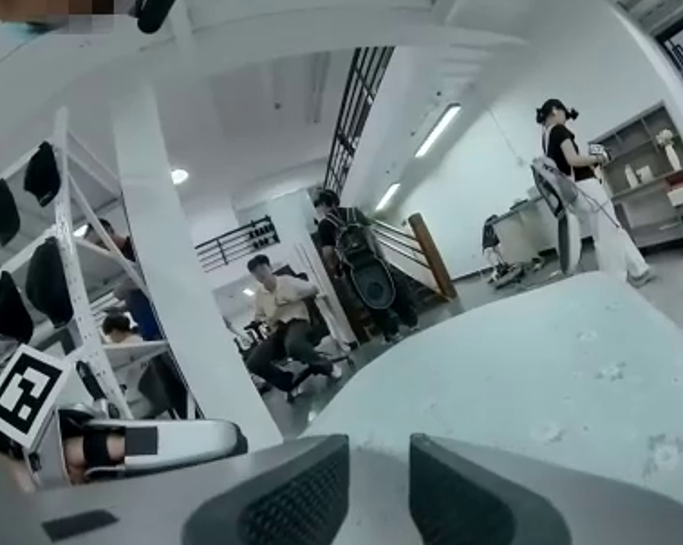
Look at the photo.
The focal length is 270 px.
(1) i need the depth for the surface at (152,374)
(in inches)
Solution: about 76.2 inches
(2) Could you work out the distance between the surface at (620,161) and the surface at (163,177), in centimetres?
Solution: about 366.7 centimetres
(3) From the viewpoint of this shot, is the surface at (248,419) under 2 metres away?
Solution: yes
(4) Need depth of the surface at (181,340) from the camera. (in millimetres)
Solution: about 1174 millimetres
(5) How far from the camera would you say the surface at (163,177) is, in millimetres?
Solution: about 1363 millimetres
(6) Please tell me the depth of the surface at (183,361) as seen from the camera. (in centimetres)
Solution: about 114.8 centimetres
